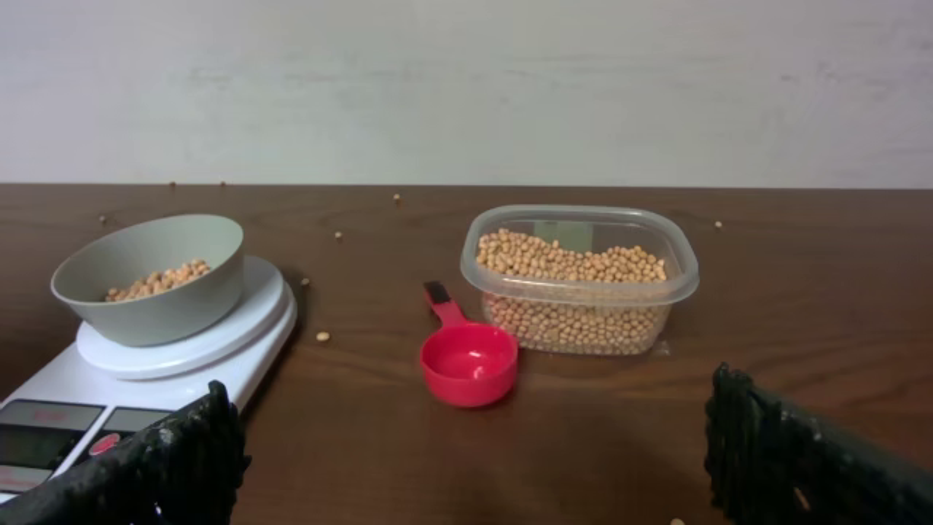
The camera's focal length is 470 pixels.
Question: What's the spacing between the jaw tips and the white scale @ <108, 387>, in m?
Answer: about 0.315 m

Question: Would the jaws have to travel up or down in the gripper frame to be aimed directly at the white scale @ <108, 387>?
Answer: down

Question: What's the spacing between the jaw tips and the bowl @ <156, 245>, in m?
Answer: about 0.373 m

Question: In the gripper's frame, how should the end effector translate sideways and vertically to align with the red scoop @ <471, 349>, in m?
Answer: right 0.006 m and down 0.126 m

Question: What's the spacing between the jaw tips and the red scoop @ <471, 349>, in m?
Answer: about 0.243 m

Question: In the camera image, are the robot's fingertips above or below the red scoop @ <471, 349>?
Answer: below

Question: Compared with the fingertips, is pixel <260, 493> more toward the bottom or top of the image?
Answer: bottom

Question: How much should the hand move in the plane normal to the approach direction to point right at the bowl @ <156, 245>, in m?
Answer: left 0.245 m and down 0.074 m

